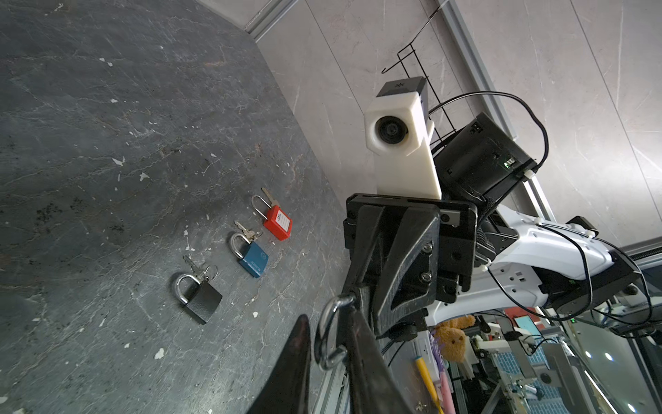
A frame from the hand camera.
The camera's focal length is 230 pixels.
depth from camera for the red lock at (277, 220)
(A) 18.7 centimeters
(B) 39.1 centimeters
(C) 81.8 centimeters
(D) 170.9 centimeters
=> (B)
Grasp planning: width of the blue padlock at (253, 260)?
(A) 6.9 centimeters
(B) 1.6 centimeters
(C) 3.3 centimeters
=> (C)
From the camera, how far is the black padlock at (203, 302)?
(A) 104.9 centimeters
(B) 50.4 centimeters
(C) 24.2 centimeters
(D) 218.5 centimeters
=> (C)
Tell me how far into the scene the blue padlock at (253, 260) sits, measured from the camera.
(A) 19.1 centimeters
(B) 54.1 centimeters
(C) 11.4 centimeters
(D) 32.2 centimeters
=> (D)
